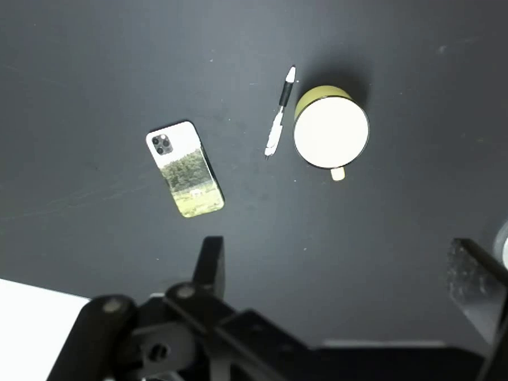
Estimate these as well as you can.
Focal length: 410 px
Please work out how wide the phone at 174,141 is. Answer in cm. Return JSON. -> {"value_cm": 7.4}
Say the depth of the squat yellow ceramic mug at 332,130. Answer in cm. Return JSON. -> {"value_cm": 51.3}
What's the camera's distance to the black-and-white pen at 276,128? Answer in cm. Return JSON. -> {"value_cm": 60.3}
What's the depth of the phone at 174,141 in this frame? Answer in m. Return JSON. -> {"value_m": 0.616}
